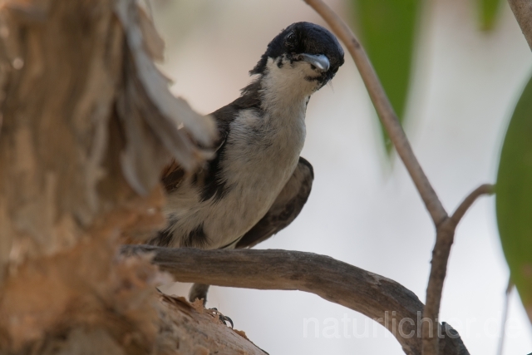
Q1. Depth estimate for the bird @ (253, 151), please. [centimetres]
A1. Estimated at 37.3 centimetres.

